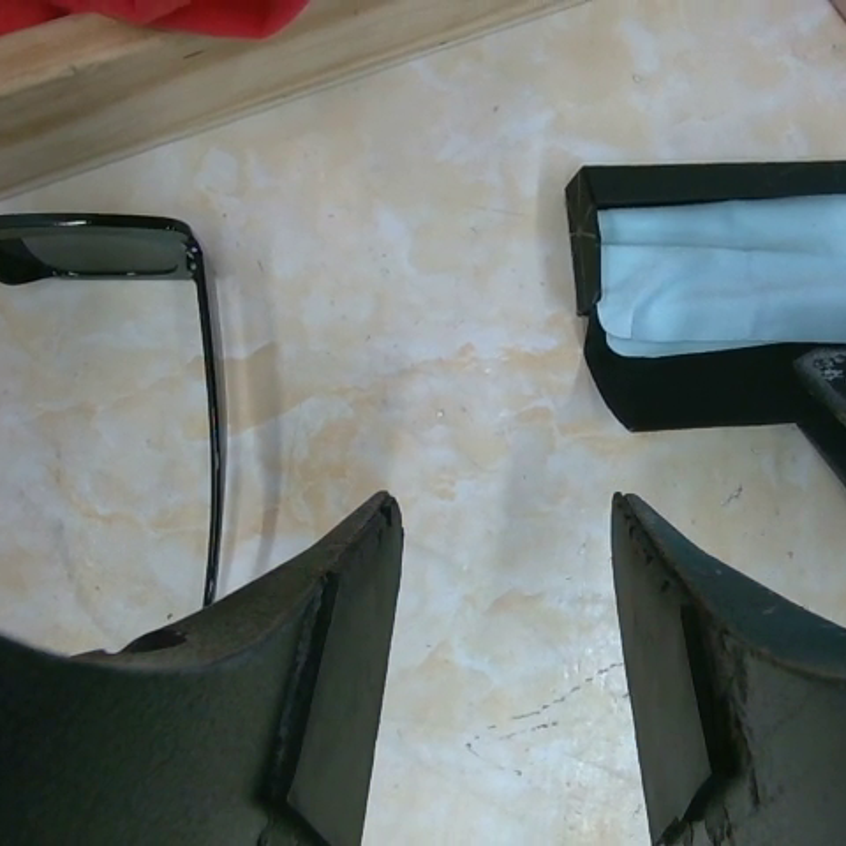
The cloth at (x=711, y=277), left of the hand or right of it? Confirmed: right.
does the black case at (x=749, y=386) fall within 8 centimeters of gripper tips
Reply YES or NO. NO
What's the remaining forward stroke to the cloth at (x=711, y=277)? 13.6 centimeters in the pointing direction.
